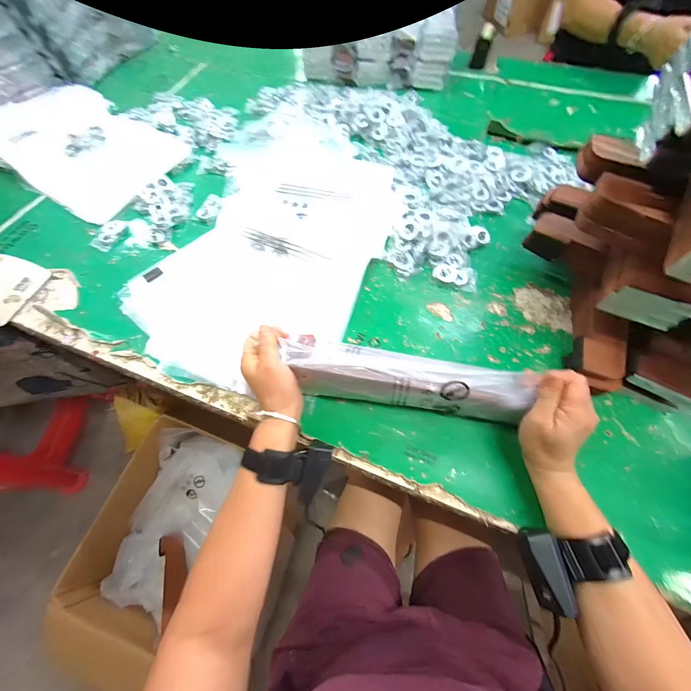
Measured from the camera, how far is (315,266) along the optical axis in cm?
51.5

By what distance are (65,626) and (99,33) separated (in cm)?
153.8

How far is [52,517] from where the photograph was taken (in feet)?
2.996

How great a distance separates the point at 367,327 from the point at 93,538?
87.4 centimetres

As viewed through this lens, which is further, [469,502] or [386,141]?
[386,141]

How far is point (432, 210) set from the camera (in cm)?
56.1

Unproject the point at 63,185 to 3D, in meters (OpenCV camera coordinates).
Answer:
(-0.602, -0.341, 0.627)

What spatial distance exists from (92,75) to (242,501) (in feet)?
4.101

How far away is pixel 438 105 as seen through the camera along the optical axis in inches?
28.93

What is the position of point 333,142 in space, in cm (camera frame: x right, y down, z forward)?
(-2.8, -46.6, 67.2)

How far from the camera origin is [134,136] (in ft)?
2.280

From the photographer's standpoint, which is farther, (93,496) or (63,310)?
(93,496)

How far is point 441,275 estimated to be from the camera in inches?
19.99

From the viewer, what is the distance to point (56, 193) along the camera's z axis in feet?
2.048

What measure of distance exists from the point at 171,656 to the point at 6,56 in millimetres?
1245

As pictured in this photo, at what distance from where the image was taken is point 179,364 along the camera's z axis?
17.79 inches

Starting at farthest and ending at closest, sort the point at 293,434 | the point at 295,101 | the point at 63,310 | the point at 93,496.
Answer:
the point at 93,496 > the point at 295,101 > the point at 63,310 > the point at 293,434

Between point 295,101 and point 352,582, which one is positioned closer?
point 352,582

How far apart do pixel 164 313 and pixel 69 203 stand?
38.3 centimetres

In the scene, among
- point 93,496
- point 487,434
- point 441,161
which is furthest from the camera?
point 93,496

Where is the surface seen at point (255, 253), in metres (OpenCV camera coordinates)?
(-0.163, -0.167, 0.530)

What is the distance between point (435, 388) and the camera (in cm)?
34.9

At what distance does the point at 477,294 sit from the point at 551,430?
257 mm
